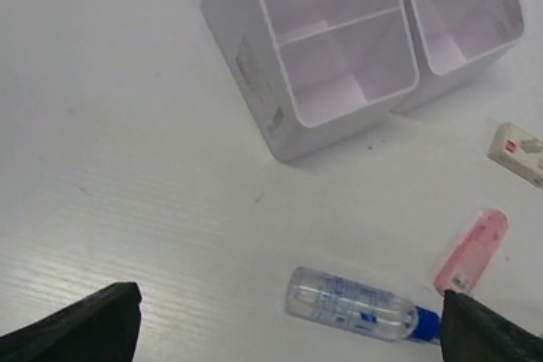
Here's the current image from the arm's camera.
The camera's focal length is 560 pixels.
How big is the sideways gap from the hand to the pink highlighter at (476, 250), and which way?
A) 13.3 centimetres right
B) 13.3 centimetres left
A
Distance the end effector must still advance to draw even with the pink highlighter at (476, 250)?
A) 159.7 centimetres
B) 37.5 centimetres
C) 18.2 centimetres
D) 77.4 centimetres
C
